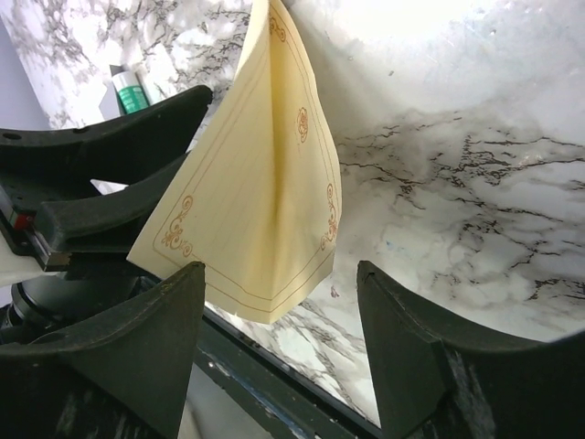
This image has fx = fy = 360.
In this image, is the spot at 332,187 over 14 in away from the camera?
no
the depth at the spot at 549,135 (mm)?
about 113 mm
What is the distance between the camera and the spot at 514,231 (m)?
about 0.13 m
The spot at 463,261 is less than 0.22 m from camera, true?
yes
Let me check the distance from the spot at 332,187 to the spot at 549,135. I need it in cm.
about 9 cm
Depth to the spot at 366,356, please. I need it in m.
about 0.23 m
